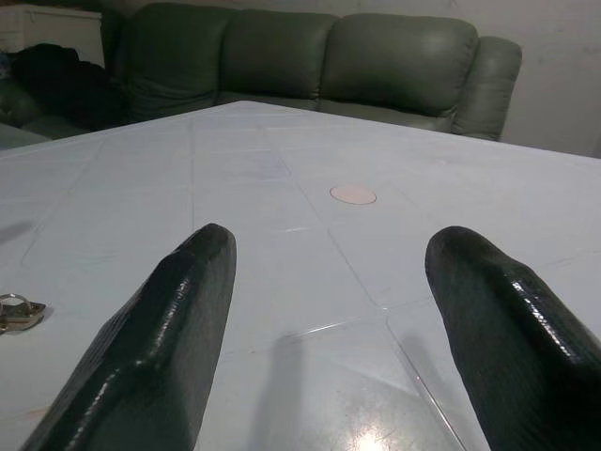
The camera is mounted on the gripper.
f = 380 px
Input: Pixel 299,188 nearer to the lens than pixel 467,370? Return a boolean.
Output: False
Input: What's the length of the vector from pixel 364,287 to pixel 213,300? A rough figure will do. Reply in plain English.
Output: About 19 cm.
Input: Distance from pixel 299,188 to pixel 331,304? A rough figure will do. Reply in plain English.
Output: About 19 cm, straight-line.
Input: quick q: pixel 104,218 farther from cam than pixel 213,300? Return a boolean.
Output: True
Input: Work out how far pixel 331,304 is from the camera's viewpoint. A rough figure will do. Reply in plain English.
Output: Its depth is about 24 cm.
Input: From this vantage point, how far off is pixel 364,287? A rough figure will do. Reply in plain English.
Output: 25 cm.
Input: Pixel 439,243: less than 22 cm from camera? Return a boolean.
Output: True
